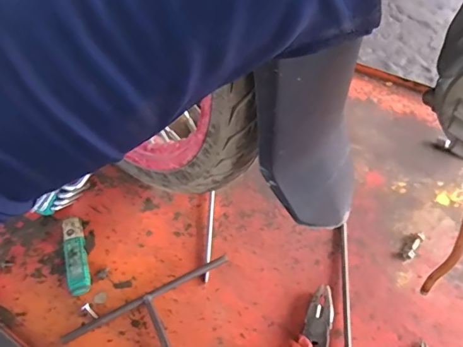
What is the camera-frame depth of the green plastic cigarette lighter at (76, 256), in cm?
52.8
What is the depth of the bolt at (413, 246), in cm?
50.9
